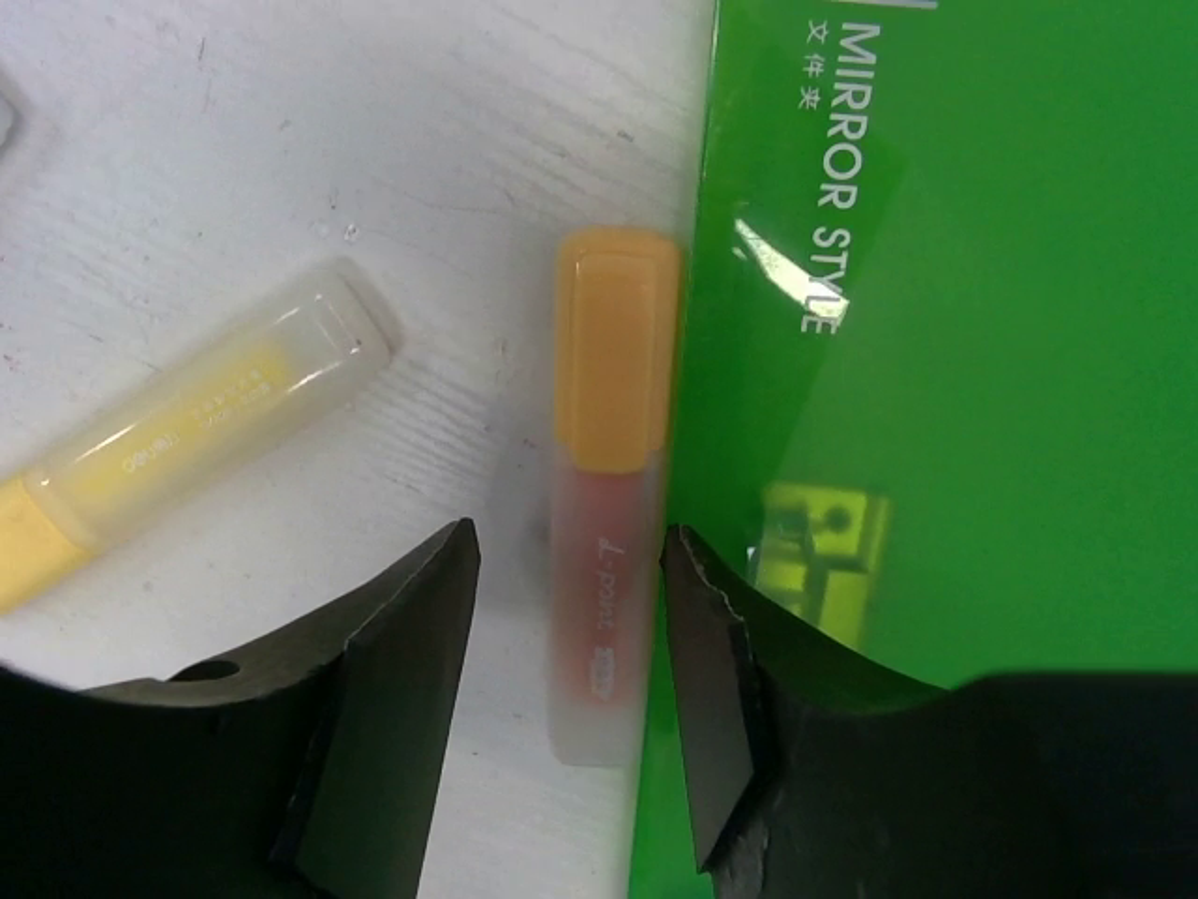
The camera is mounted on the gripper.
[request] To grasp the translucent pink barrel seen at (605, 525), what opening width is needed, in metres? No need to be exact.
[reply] around 0.02 metres
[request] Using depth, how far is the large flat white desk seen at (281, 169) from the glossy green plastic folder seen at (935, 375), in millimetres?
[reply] around 135 millimetres
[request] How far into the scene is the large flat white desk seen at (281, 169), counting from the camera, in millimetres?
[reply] around 143 millimetres
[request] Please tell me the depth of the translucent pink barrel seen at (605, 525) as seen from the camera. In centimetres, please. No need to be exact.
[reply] around 15 centimetres
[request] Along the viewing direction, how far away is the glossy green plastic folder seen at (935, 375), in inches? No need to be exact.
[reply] around 6 inches
